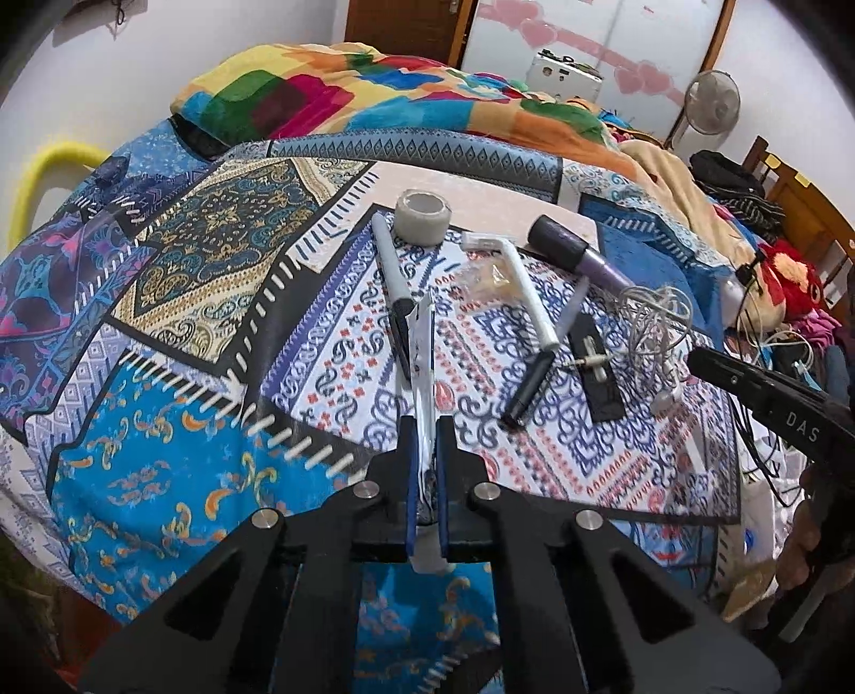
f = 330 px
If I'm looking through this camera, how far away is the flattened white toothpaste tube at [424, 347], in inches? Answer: Approx. 5.6 in.
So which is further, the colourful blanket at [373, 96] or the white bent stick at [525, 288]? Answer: The colourful blanket.
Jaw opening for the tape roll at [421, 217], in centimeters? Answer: Approx. 3.5 cm.
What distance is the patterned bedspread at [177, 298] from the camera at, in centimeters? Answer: Approx. 15.6 cm.
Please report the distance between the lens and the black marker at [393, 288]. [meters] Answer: Approx. 0.174 m.
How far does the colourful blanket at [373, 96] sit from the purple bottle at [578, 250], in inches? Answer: Approx. 16.3 in.
